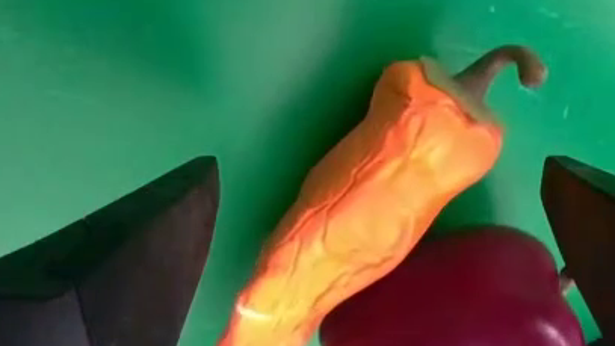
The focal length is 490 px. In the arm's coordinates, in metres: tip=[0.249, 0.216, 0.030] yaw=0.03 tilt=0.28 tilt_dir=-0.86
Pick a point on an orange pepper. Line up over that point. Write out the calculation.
Orange pepper: at (380, 194)
Where the gripper would land: (379, 147)
Error right in the picture ≈ 0.000 m
Error up in the picture ≈ -0.012 m
Picture right, in the arm's axes = (cos(yaw), sin(yaw)) = (cos(0.03), sin(0.03)) = (1.000, 0.030)
Picture up, in the arm's axes = (-sin(yaw), cos(yaw)) = (-0.030, 1.000)
Move = error right · picture right + error up · picture up = 0.000 · (1.000, 0.030) + (-0.012) · (-0.030, 1.000) = (0.000, -0.012) m
New position = tip + move = (0.249, 0.216) + (0.000, -0.012) = (0.249, 0.204) m
Length of the move = √(0.000² + (-0.012)²) = 0.012 m
Lined up before moving (within 0.02 m)? 0.012 < 0.02, so yes
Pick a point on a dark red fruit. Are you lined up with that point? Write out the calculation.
Dark red fruit: at (448, 313)
Where the gripper would land: (379, 147)
Error right in the picture ≈ 0.018 m
Error up in the picture ≈ -0.050 m
Picture right, in the arm's axes = (cos(yaw), sin(yaw)) = (cos(0.03), sin(0.03)) = (1.000, 0.030)
Picture up, in the arm's axes = (-sin(yaw), cos(yaw)) = (-0.030, 1.000)
Move = error right · picture right + error up · picture up = 0.018 · (1.000, 0.030) + (-0.050) · (-0.030, 1.000) = (0.019, -0.049) m
New position = tip + move = (0.249, 0.216) + (0.019, -0.049) = (0.268, 0.167) m
Length of the move = √(0.019² + (-0.049)²) = 0.053 m
Lined up (within 0.02 m)? 0.053 ≥ 0.02, so no
